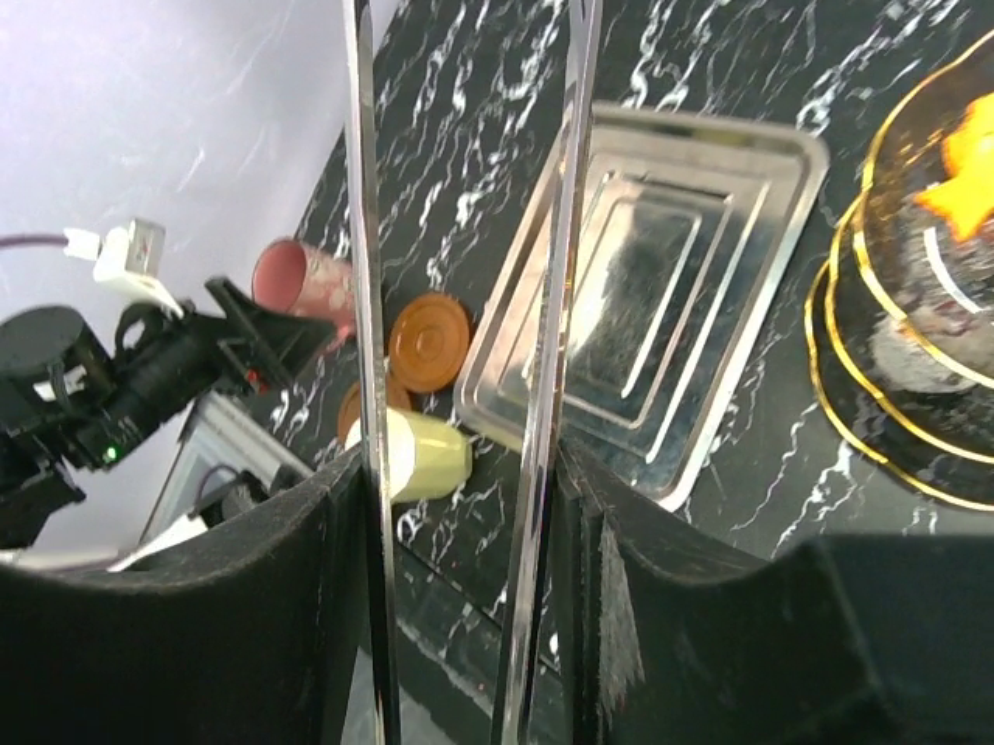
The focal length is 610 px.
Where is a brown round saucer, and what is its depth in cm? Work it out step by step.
Pixel: (429, 337)
Edge pixels: (409, 388), (449, 297)
Apparent span = sqrt((449 - 409)**2 + (388 - 297)**2) = 99 px
Physical span ~ 10.8 cm
Depth = focal length * physical span / apparent span = 610 * 10.8 / 99 = 66.5 cm
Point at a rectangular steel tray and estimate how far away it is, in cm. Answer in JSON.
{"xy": [699, 202], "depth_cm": 54.6}
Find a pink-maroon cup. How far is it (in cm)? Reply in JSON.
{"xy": [298, 264], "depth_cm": 68.9}
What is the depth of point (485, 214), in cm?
66.8
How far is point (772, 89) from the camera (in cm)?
52.9
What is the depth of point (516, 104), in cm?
67.1
